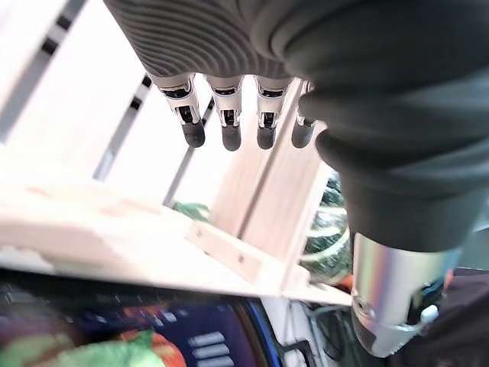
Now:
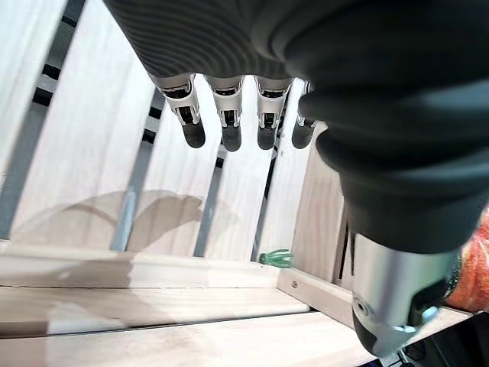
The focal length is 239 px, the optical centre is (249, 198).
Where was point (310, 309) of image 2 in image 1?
[204, 253]
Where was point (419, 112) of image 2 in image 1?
on the gripper
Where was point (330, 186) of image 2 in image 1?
[258, 153]
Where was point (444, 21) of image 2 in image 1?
on the gripper
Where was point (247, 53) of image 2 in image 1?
on the gripper
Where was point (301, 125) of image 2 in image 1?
on the gripper
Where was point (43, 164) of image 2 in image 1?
out of view
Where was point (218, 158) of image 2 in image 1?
[145, 89]
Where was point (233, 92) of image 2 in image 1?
on the gripper
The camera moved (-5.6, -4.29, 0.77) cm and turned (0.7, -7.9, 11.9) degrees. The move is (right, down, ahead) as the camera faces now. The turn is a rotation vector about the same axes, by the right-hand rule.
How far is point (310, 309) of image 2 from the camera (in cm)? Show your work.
In image 1: (204, 253)
Lens distortion: small
Corrected for the turn = (204, 253) rotated by (-0.7, 7.9, -11.9) degrees = (250, 260)
Disparity in x = 250 - 310 = -60 px
Pixels from centre = 250 - 249 = 1 px
Depth = (focal length * move right - pixels from centre * move ahead) / disparity = (239 * (-5.6) - 1 * 0.77) / (-60) = (-1338.4 - 0.77) / (-60) = -1339.17 / (-60) = 22.3 cm
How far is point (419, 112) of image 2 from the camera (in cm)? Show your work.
In image 1: it moves with the camera, so can't triangulate
Estimated depth ≈ 4.2 cm
